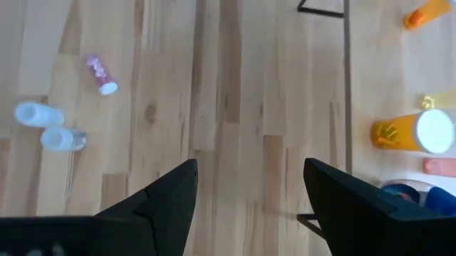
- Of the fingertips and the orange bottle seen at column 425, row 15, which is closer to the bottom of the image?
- The fingertips
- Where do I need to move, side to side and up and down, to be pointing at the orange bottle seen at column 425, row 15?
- Right 232 mm, then up 88 mm
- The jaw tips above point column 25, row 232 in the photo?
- Yes
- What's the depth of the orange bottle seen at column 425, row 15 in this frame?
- 291 mm
